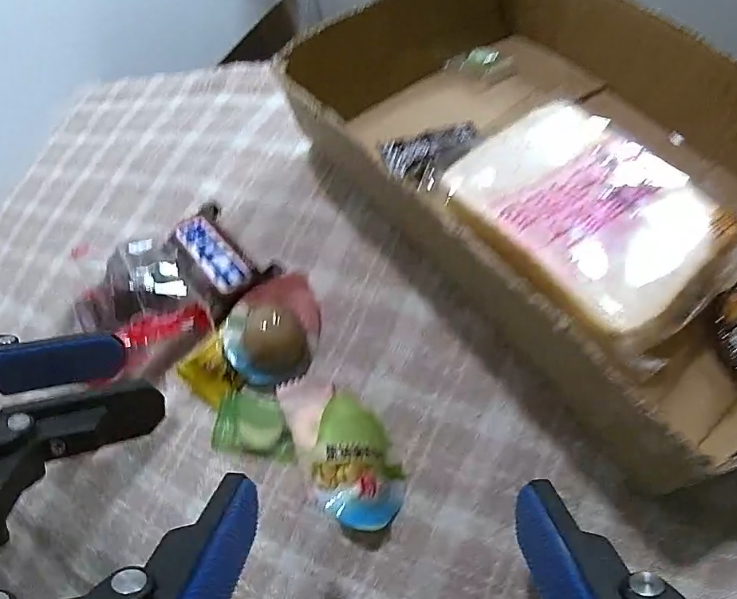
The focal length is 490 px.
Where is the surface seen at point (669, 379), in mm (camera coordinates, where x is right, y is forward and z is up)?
(115, 161, -28)

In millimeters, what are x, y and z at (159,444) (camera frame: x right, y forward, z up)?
(-95, 201, -63)

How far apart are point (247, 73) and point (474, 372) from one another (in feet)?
0.90

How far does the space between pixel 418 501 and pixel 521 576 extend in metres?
0.05

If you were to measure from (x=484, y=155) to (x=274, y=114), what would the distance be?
0.16m

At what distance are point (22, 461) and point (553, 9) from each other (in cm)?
32.2

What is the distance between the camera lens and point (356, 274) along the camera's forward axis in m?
0.22

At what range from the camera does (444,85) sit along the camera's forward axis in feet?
0.87

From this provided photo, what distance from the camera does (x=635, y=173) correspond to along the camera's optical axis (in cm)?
16.8

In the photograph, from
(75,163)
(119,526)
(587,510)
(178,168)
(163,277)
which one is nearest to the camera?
(587,510)

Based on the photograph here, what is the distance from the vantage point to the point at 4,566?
7.30 inches

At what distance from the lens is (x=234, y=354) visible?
20.0cm

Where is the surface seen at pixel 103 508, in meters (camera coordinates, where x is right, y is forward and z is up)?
(-0.126, 0.192, -0.094)

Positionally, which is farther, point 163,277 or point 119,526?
point 163,277

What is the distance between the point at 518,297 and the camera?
5.34 inches

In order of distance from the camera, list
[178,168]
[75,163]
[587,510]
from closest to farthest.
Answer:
[587,510] < [178,168] < [75,163]

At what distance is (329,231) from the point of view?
9.39 inches

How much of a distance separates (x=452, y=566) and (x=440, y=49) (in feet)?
0.89

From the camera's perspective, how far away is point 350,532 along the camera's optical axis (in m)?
0.17

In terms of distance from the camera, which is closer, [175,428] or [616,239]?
[616,239]

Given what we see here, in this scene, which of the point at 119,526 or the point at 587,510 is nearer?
the point at 587,510

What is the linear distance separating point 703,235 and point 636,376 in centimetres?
6.1

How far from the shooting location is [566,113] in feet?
0.64
